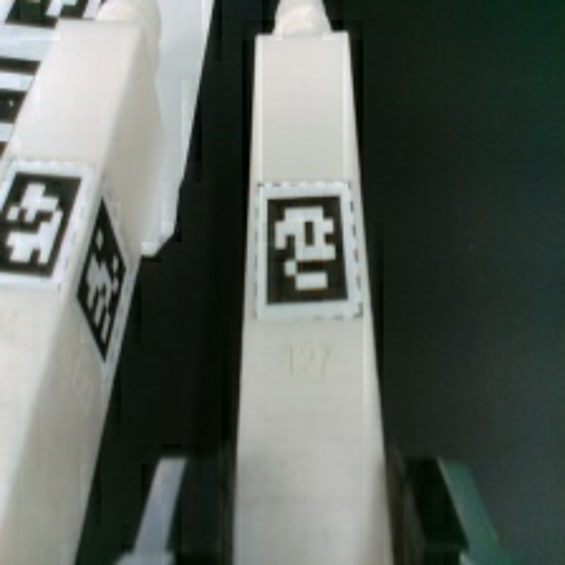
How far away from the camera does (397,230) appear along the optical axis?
0.457 ft

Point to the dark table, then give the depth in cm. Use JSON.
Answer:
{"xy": [480, 228], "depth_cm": 13.9}

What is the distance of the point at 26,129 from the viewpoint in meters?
0.115

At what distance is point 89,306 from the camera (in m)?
0.103

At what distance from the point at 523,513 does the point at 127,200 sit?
123 mm

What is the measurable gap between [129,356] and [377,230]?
0.085 meters

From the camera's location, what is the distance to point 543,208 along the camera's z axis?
5.57 inches

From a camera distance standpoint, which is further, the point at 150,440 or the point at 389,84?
the point at 389,84

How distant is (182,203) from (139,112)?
0.077ft

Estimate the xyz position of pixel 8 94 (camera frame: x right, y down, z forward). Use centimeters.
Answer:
(-11.8, -4.4, 16.9)

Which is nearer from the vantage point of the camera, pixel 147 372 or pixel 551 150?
pixel 147 372

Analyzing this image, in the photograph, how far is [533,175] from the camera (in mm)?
147

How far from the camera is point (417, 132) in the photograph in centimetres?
15.7

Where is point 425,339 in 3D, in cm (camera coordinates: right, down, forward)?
(4.3, 1.1, 12.4)

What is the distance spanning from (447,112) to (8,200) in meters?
0.151

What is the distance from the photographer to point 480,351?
122mm

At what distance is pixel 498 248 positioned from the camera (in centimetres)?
13.6
